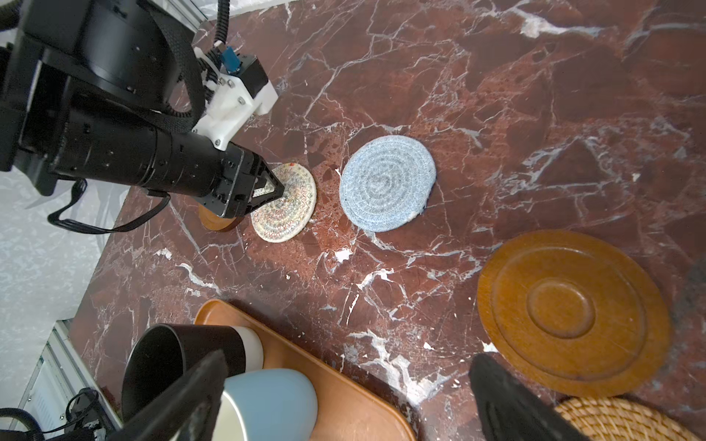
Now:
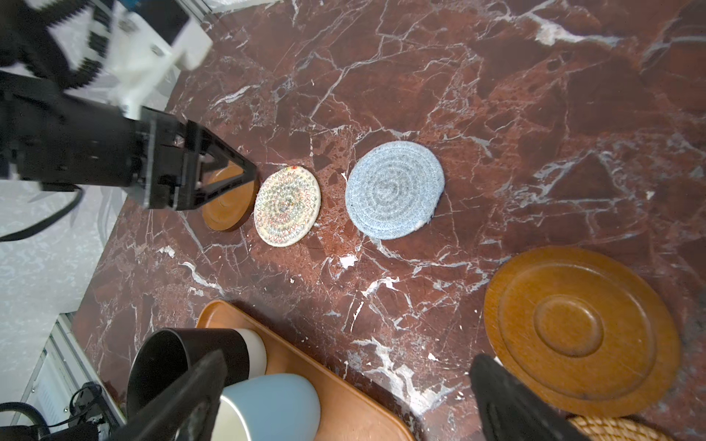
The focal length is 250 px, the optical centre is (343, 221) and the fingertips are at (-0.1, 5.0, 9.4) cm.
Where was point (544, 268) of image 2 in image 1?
[535, 252]
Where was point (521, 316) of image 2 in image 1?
[514, 300]
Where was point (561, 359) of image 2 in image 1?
[554, 341]
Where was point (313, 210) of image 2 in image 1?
[308, 206]
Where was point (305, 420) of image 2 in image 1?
[302, 415]
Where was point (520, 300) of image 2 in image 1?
[512, 285]
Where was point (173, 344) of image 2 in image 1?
[169, 340]
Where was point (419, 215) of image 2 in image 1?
[411, 206]
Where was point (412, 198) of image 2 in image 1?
[404, 190]
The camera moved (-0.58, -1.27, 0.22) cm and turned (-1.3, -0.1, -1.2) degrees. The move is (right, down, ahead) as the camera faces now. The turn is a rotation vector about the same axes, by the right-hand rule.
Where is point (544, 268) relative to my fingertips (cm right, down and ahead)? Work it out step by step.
Same point in image 1: (535, 252)
Lens distortion: small, but non-square pixels can throw off triangulation
Depth ≈ 19.8 cm
Right of the camera ≈ 16.0 cm
Down from the camera ≈ 3.5 cm
Offset = (right, down, depth) − fingertips = (16.0, 3.5, 19.8) − (-0.1, 5.0, 9.4) = (16.1, -1.5, 10.4) cm
If I closed now, would that point be between the fingertips? no
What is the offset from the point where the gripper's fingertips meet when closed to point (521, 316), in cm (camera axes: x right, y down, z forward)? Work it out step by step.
Same point in image 1: (514, 300)
Lens distortion: small, but non-square pixels can throw off triangulation
Depth ≈ 19.8 cm
Right of the camera ≈ 14.2 cm
Down from the camera ≈ 7.0 cm
Offset = (right, down, depth) − fingertips = (14.2, 7.0, 19.8) − (-0.1, 5.0, 9.4) = (14.3, 2.0, 10.4) cm
If I closed now, would that point be between the fingertips? no
